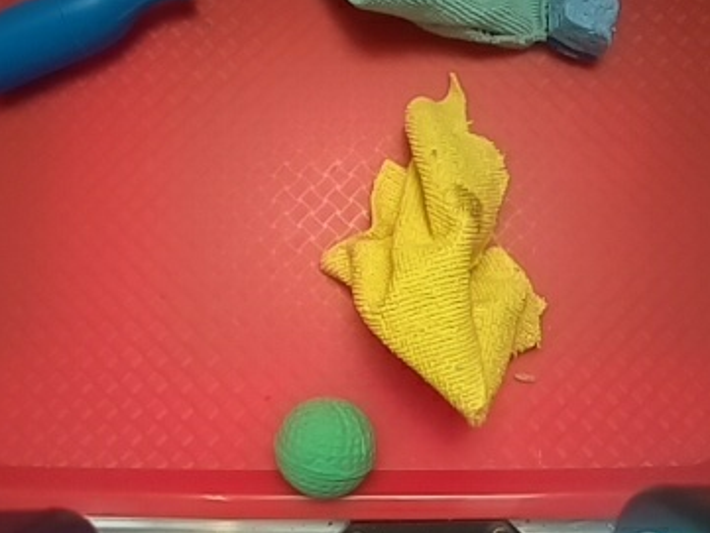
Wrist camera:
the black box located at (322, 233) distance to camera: not found
camera depth of pixel (262, 32): 0.299 m
range to pixel (345, 307): 0.279 m
cloth pixel: (439, 272)
